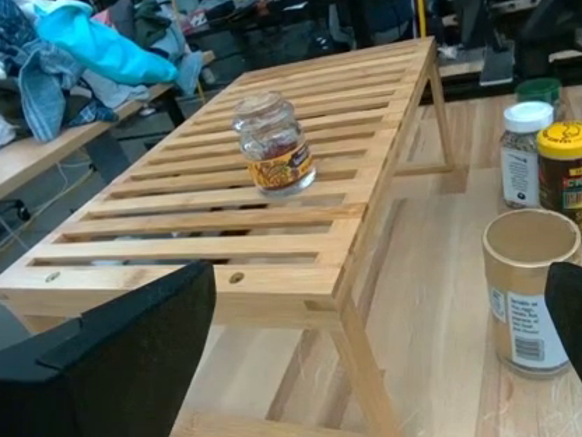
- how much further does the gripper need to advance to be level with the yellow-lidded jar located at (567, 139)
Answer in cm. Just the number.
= 27
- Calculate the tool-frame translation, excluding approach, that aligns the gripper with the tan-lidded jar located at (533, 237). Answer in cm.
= 13 to the right, 7 down
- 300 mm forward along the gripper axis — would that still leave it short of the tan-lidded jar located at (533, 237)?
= nope
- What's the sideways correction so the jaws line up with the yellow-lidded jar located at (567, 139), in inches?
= 7 to the right
